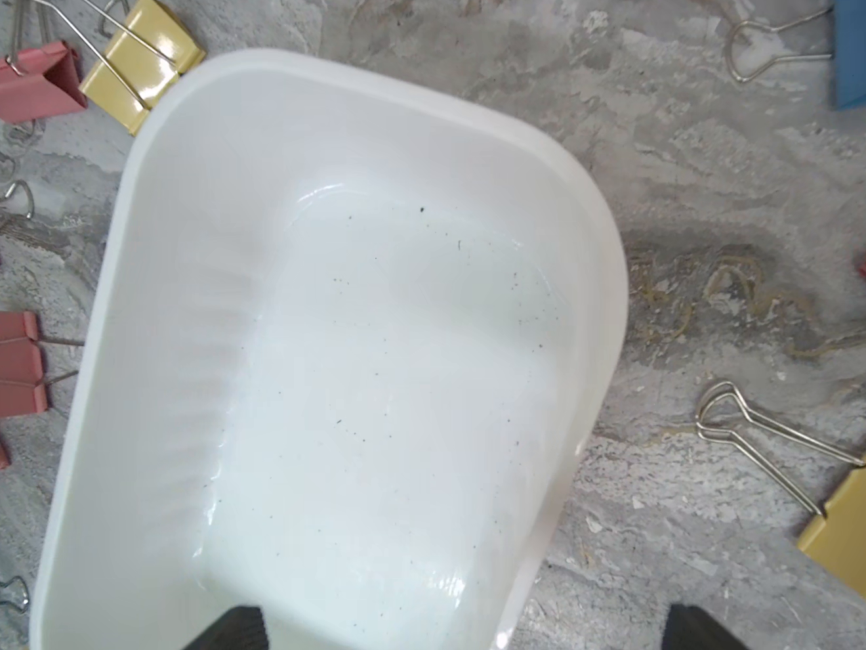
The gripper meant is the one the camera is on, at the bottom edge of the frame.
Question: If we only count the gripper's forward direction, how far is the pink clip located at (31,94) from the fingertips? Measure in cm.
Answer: 18.8 cm in the pointing direction.

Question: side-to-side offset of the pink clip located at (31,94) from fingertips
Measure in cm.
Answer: My estimate is 21.8 cm left.

